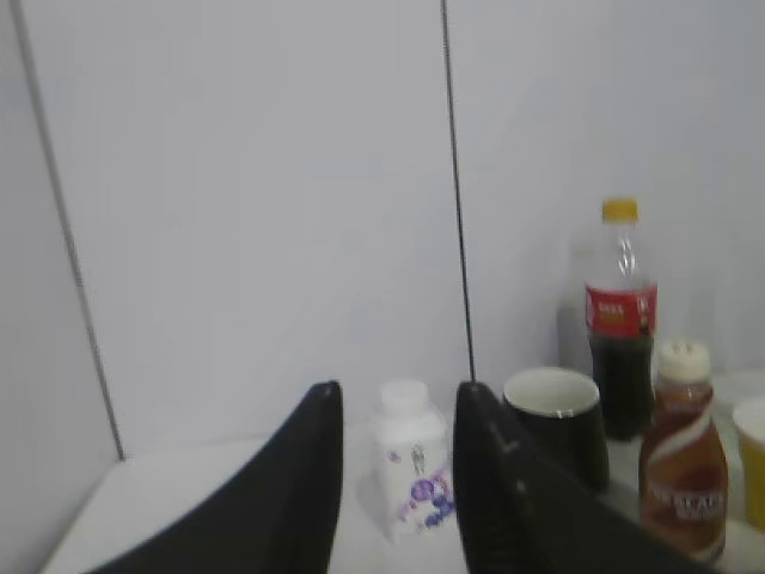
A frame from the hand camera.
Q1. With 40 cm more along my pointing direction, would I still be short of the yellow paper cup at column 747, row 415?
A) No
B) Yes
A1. A

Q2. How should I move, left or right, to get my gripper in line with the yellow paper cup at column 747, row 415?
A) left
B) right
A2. B

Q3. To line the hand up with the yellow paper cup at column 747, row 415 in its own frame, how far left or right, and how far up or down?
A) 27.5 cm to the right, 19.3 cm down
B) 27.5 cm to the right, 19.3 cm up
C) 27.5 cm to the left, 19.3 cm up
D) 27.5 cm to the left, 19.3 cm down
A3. A

